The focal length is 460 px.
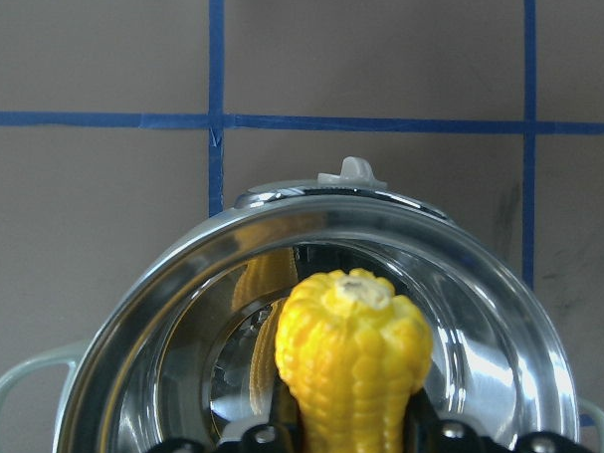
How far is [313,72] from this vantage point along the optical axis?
0.335 metres

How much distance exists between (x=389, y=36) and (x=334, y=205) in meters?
0.199

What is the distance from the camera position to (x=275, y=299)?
0.896 feet

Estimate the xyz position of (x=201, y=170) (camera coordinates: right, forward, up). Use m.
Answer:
(-0.071, 0.326, 0.039)

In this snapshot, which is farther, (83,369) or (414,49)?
(414,49)

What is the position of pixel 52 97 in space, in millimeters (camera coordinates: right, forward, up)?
(-168, 312, 87)

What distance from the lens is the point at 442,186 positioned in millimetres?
350

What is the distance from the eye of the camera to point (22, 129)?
1.019 feet

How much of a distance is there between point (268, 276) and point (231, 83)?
5.81 inches

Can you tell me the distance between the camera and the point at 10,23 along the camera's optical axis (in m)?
0.308

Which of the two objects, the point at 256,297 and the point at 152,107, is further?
the point at 152,107

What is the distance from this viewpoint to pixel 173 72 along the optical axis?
12.68 inches

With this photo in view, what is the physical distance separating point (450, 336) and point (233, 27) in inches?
9.99

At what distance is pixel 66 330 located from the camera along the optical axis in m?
0.317

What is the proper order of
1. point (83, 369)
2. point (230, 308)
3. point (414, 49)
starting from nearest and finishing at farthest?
1. point (83, 369)
2. point (230, 308)
3. point (414, 49)

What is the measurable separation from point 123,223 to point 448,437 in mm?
269

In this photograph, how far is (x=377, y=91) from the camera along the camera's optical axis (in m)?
0.341

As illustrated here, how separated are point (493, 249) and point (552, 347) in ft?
0.473

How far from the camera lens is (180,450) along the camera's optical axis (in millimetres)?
105

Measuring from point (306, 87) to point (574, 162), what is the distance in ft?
0.729

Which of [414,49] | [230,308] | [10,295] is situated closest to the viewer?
[230,308]

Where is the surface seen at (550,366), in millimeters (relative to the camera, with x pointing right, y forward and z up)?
(122, 224, -69)

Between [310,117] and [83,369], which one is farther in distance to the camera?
[310,117]
